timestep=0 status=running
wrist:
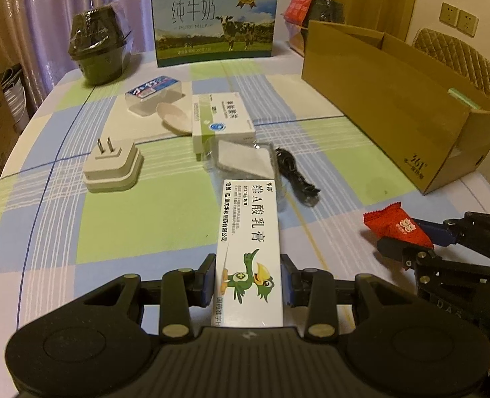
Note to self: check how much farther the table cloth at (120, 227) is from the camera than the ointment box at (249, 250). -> approximately 7.5cm
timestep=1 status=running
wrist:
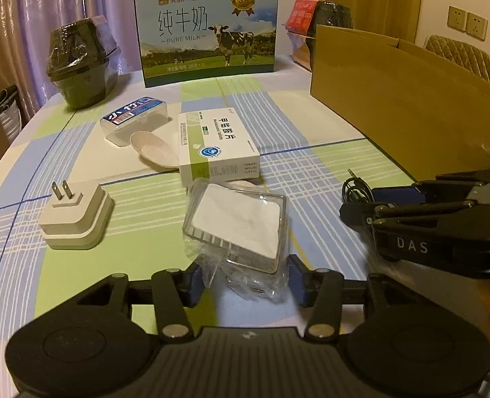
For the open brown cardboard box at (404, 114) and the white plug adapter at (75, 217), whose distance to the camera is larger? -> the open brown cardboard box
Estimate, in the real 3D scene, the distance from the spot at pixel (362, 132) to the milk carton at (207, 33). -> approximately 33.7cm
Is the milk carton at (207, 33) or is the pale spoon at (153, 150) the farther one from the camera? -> the milk carton
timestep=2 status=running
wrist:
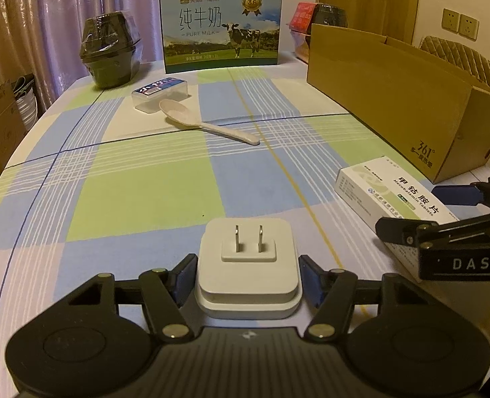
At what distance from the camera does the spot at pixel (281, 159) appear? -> approximately 26.9cm
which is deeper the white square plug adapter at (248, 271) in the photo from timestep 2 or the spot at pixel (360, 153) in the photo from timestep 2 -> the spot at pixel (360, 153) in the photo from timestep 2
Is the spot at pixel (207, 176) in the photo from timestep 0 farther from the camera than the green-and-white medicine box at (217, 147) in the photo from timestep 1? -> yes
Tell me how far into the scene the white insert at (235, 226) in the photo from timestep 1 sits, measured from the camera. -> approximately 15.2cm
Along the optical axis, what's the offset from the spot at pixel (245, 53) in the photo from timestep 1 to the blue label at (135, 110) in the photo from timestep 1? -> approximately -15.7cm
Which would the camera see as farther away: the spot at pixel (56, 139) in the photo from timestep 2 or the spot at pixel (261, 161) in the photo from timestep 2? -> the spot at pixel (56, 139) in the photo from timestep 2
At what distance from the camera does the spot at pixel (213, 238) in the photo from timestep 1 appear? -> approximately 14.1cm
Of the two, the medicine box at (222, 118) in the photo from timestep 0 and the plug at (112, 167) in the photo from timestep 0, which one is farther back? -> the medicine box
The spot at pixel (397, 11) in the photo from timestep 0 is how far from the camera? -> approximately 63.6cm
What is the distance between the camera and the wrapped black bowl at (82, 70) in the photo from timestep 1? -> approximately 32.7cm
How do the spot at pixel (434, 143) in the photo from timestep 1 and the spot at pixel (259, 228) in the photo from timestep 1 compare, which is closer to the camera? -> the spot at pixel (259, 228) in the photo from timestep 1
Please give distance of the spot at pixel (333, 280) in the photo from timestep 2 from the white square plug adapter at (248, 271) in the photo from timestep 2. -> approximately 4.9cm
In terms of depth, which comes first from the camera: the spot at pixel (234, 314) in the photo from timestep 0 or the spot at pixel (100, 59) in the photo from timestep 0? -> the spot at pixel (234, 314) in the photo from timestep 0
